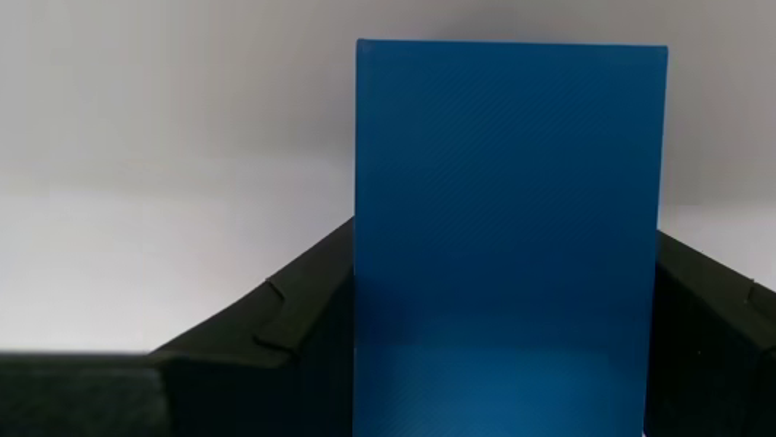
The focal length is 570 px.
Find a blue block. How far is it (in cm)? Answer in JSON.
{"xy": [511, 156], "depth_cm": 7.7}
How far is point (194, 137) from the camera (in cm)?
13.6
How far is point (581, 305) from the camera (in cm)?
7.8
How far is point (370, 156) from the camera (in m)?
0.08
